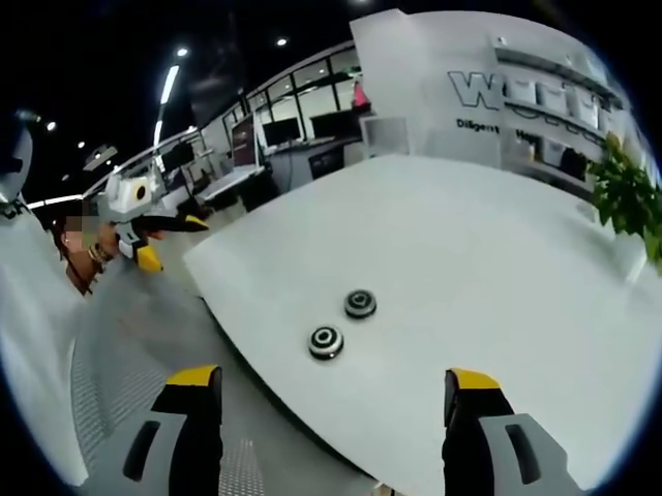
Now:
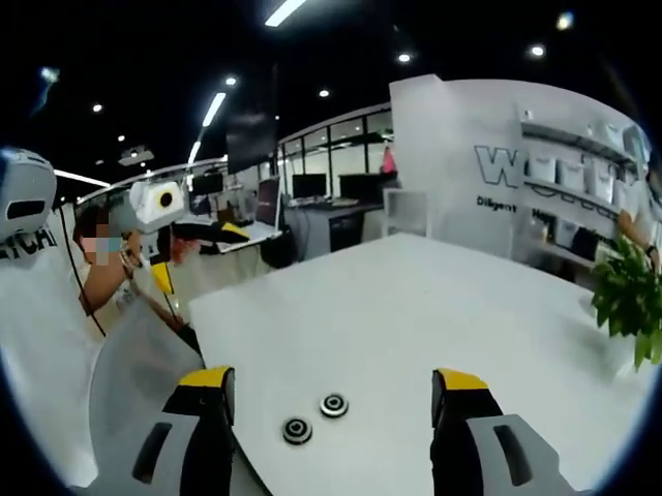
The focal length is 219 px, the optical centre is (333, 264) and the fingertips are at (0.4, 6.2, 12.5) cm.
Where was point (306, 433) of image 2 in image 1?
[336, 342]
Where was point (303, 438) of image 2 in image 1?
[333, 349]
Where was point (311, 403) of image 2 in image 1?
[334, 306]
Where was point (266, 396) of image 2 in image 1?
[281, 313]
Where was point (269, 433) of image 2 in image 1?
[293, 349]
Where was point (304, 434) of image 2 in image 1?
[334, 343]
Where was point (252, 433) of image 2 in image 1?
[274, 356]
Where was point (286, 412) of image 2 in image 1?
[307, 324]
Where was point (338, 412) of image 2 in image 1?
[366, 311]
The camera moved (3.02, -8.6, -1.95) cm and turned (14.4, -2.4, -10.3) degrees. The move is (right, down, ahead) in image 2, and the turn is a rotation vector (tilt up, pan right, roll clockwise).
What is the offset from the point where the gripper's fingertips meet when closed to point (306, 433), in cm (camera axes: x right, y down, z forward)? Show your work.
Match in image 1: (336, 342)
Lens distortion: too large to triangulate
Estimated depth: about 23.0 cm
Right of the camera: about -3.7 cm
Down from the camera: about 23.1 cm
Offset = (right, down, depth) - fingertips = (-3.7, 23.1, 23.0) - (0.4, 6.2, 12.5) = (-4.1, 16.9, 10.5) cm
If I closed now, would that point be between the fingertips? no
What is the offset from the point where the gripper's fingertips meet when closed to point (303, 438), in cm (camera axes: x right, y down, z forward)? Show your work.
Match in image 1: (333, 349)
Lens distortion: too large to triangulate
Estimated depth: about 22.4 cm
Right of the camera: about -4.1 cm
Down from the camera: about 23.6 cm
Offset = (right, down, depth) - fingertips = (-4.1, 23.6, 22.4) - (0.4, 6.2, 12.5) = (-4.5, 17.4, 9.9) cm
If I closed now, would that point be between the fingertips? no
